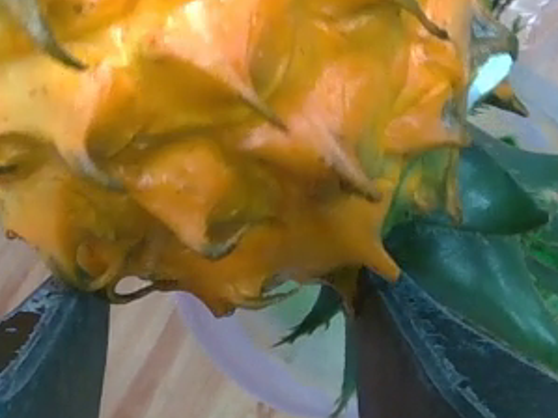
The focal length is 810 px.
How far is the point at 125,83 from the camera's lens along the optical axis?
82 millimetres

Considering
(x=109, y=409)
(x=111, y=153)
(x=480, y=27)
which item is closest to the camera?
(x=111, y=153)

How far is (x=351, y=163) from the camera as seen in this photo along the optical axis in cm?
9.4

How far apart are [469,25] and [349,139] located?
28 mm

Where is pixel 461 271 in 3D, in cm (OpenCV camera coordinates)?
(3.1, 1.0, 13.9)

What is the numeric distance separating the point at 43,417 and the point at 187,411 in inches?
13.56

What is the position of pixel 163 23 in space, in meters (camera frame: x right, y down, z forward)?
(-0.012, -0.019, 0.083)

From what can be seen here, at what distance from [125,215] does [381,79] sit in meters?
0.03

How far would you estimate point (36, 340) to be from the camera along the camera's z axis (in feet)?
0.32

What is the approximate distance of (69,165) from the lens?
8.5 centimetres

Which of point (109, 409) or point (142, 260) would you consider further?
point (109, 409)

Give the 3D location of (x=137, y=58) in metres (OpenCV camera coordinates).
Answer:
(-0.015, -0.016, 0.082)

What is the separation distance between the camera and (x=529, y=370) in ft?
0.31

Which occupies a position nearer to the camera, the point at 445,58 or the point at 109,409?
the point at 445,58

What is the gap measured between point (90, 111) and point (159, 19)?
0.01m

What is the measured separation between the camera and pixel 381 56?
0.311 ft

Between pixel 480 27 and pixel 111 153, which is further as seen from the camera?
pixel 480 27

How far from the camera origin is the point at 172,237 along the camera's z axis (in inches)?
3.76

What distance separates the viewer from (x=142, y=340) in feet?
1.44

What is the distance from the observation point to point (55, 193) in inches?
3.56

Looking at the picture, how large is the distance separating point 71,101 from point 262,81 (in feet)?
0.07

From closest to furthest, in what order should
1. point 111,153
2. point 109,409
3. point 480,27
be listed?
point 111,153, point 480,27, point 109,409
